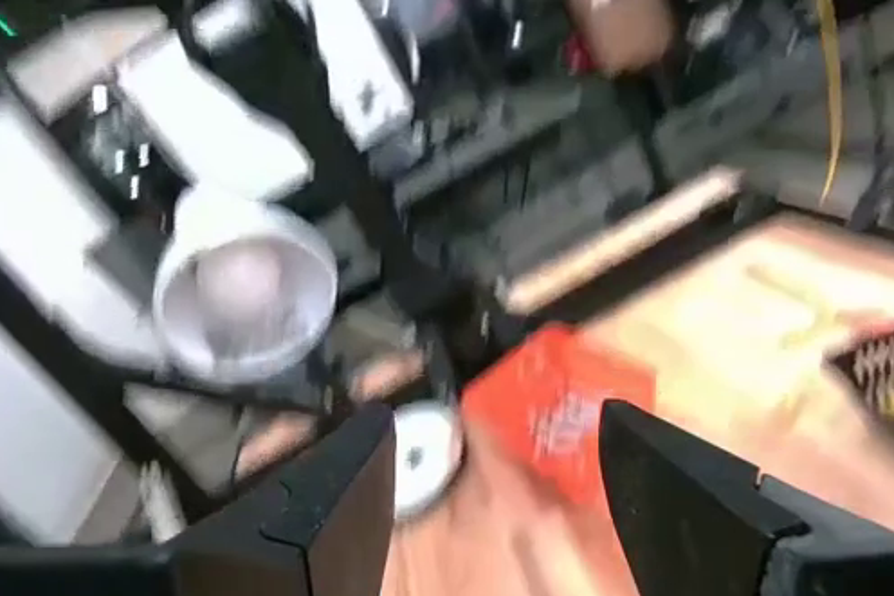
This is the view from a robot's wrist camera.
For the orange basket located at column 534, row 398 to end up at the white lamp, does it shift right or left?
A. left
B. right
A
From what you can see, is the white lamp narrow enough to fit between fingers opened to 10in?
A. No
B. Yes
B
Judging by the image, which way, down or up, should the orange basket located at column 534, row 398 go to reach the white lamp?
A. up
B. down
A
